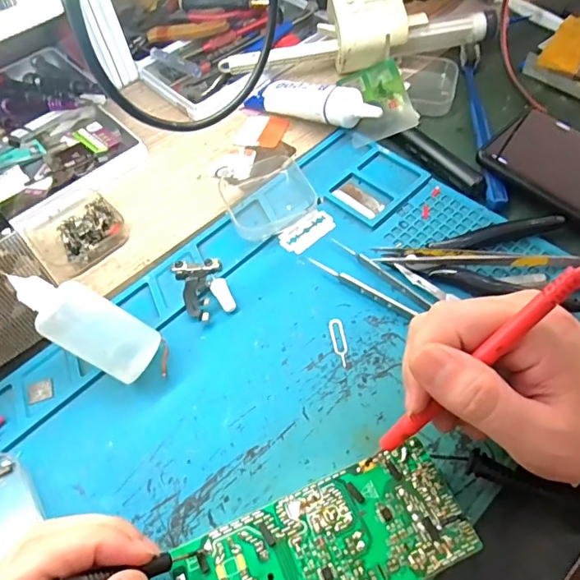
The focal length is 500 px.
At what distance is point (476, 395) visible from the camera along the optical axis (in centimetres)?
19.3

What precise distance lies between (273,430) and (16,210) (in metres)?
0.273

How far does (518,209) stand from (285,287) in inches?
7.15

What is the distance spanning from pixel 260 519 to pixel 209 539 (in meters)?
0.025

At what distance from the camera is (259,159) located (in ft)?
1.348

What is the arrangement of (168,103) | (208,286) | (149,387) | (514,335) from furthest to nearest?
(168,103)
(208,286)
(149,387)
(514,335)

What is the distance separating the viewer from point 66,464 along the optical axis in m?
0.279

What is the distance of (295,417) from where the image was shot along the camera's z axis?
0.287 metres

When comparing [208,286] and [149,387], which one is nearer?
[149,387]

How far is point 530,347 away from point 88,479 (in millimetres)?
237

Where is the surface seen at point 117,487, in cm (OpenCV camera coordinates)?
(-9.5, 10.8, 27.2)

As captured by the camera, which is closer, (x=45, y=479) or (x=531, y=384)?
(x=531, y=384)

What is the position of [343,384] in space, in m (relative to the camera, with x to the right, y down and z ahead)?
(0.032, 0.056, 0.296)

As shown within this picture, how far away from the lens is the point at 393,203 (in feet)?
1.208

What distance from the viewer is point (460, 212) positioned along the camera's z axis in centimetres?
36.2

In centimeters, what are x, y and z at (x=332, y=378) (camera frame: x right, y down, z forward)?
(2.5, 5.3, 29.8)

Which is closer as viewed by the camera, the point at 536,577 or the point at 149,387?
the point at 536,577

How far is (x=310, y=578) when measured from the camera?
0.221 m

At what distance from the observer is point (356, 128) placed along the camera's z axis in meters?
0.411

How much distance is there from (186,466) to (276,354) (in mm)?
83

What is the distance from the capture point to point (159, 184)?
0.406 metres

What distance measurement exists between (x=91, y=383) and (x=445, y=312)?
0.709 feet

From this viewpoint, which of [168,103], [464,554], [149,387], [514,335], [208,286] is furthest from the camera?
[168,103]
